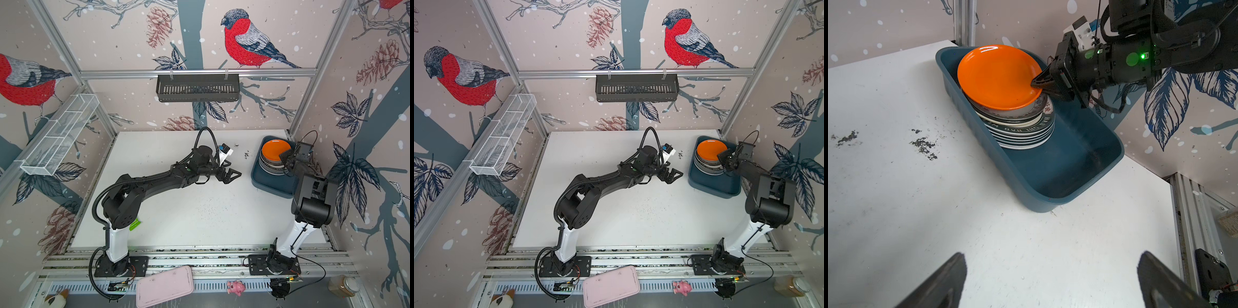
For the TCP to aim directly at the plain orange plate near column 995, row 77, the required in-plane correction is 4.0 inches left and 2.3 inches up.
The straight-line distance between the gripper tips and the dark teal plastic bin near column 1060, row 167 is 10.9 inches.
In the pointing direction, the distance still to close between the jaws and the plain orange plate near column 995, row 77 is 12.4 inches.
